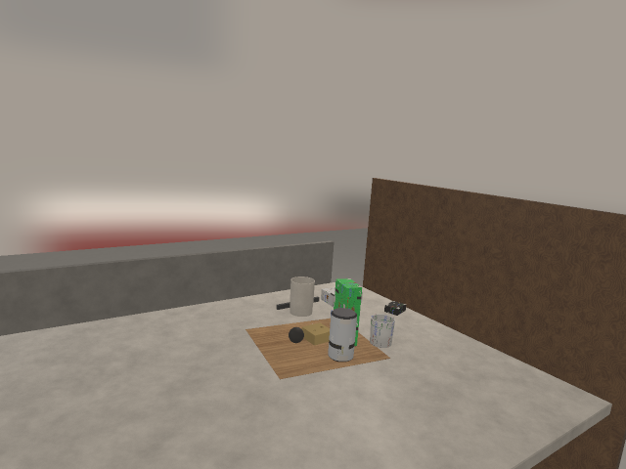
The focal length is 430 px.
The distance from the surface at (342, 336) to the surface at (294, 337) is 15.0 centimeters.
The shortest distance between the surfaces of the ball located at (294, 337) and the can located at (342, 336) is 8.1 centimeters.
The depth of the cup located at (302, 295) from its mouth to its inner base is 10.0 centimeters.
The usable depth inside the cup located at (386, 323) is 6.9 centimeters.
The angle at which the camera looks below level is 12 degrees.
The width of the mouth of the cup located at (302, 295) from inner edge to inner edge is 7.1 centimeters.
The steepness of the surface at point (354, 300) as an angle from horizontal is 90 degrees.
